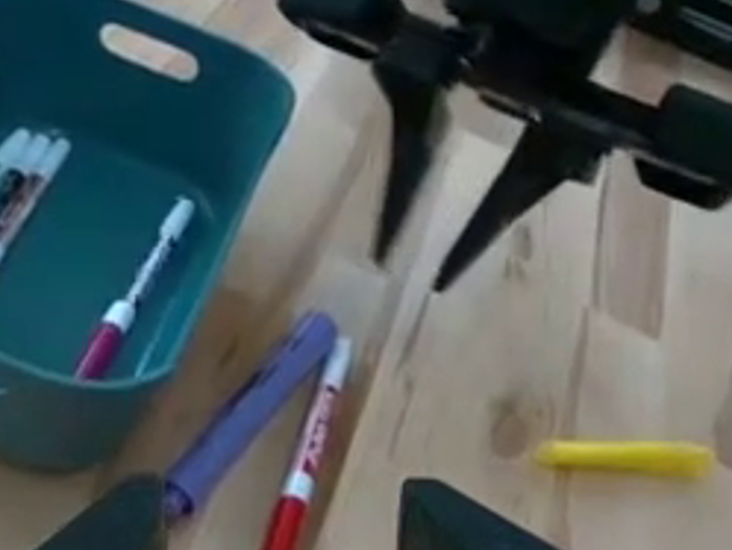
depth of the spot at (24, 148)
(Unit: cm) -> approximately 43.8 centimetres
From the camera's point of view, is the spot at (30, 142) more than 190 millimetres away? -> yes
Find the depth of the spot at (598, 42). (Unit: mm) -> approximately 366 millimetres
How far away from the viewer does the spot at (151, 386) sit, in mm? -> approximately 297 millimetres
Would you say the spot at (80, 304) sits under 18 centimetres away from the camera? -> no
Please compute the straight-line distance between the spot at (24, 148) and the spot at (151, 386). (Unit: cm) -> approximately 19.3 centimetres
